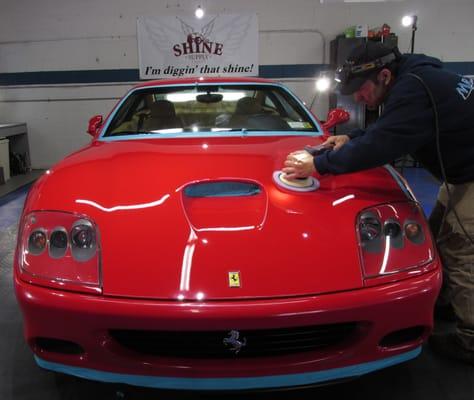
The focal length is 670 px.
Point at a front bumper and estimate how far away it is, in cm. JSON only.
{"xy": [228, 316], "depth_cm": 262.3}
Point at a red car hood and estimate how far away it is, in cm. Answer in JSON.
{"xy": [214, 227], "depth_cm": 292.5}
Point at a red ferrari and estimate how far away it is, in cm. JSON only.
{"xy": [218, 249], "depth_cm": 283.2}
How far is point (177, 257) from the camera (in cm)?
280.1
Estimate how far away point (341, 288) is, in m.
2.73
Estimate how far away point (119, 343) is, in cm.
279.2
